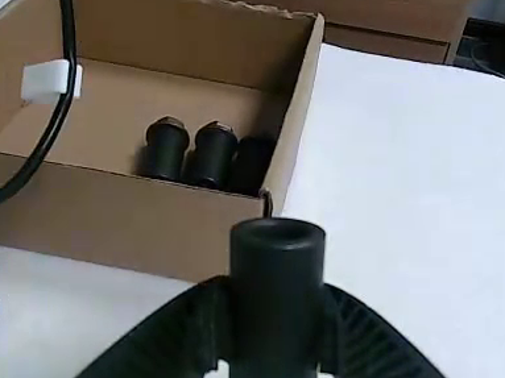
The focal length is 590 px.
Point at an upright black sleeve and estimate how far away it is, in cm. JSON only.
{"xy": [276, 275], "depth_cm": 11.9}
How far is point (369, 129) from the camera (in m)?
0.35
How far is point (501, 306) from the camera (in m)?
0.26
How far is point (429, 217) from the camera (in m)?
0.30
